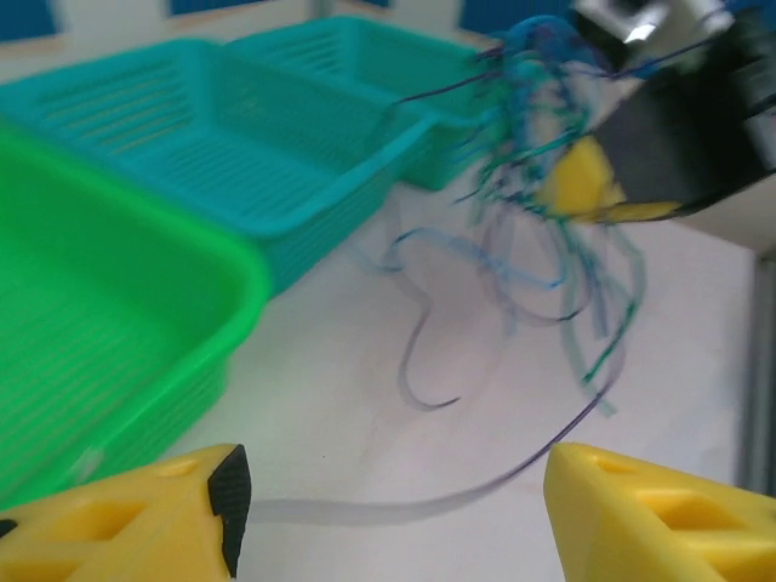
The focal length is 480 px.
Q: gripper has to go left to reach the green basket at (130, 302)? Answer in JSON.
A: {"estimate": true}
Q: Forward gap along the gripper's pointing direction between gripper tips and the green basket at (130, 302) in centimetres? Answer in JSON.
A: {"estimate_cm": 26.2}
